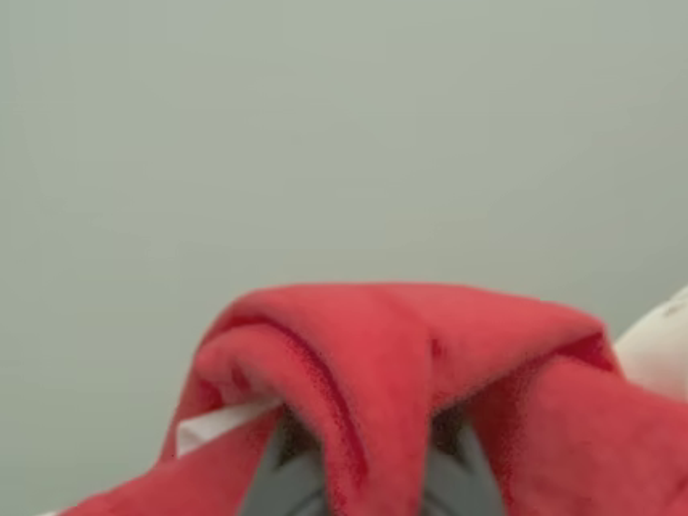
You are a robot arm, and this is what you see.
straight-line distance the point at (610, 264) to the point at (84, 31) (mm): 617
the point at (34, 49) camera distance (mm): 507
depth margin the point at (618, 253) over the point at (84, 31) (mm): 374
real distance the point at (293, 37) to the point at (618, 253) (mm): 485
the point at (31, 15) observed depth (mm): 502
farther object (the point at (610, 264) | the point at (293, 37)): point at (610, 264)
distance from the point at (520, 84) to the point at (31, 15) (mm): 436
